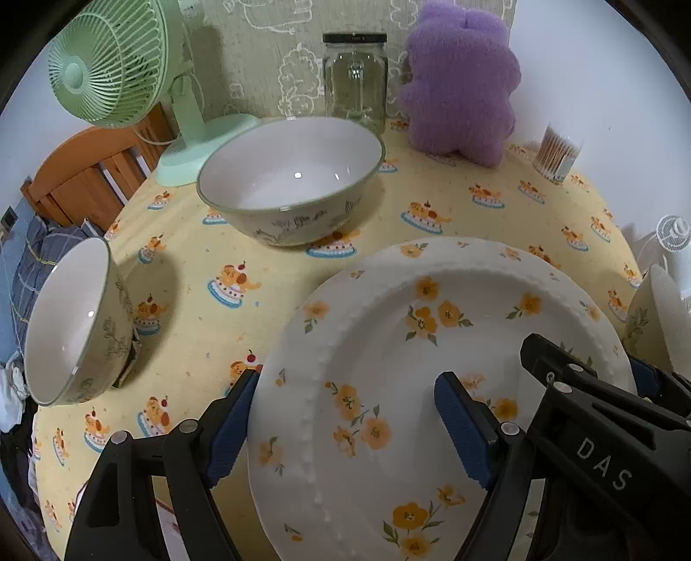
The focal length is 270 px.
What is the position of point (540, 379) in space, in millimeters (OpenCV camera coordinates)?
(86, 35, 92)

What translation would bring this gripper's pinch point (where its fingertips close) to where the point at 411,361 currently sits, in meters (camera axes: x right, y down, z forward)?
(0.033, -0.004, 0.001)

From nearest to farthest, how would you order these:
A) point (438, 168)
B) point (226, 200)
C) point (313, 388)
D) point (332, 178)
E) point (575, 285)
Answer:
1. point (313, 388)
2. point (575, 285)
3. point (226, 200)
4. point (332, 178)
5. point (438, 168)

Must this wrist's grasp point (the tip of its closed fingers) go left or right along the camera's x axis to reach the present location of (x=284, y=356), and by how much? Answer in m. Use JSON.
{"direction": "left", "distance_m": 0.027}

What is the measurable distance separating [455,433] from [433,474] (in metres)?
0.042

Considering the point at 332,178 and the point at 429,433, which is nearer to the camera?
the point at 429,433

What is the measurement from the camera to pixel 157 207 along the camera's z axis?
23.7 cm

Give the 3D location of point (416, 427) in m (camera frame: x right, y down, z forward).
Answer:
(0.034, 0.063, 0.119)

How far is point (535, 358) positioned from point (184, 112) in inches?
16.63

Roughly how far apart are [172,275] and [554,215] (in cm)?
39.2

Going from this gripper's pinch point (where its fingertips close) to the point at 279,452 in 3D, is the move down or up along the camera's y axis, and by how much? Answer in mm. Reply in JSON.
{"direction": "down", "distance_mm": 21}

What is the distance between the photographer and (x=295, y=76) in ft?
0.908

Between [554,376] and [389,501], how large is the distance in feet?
0.299

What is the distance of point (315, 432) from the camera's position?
0.302ft

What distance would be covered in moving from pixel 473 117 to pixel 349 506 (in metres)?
0.330

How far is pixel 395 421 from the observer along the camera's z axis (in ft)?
0.388

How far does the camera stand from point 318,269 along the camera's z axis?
0.188 meters

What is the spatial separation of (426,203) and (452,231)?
0.038 m

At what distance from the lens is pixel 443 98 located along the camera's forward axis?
8.07 inches

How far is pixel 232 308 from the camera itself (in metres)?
0.174

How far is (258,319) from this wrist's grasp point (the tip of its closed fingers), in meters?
0.075

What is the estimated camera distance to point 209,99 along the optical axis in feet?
0.984

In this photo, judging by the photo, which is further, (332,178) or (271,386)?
(332,178)

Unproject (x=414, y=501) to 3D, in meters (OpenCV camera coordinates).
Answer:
(0.032, 0.097, 0.100)

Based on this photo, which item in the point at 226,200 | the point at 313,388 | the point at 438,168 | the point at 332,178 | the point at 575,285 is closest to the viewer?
the point at 313,388

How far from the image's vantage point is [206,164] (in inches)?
5.98

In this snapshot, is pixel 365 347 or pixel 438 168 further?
pixel 438 168
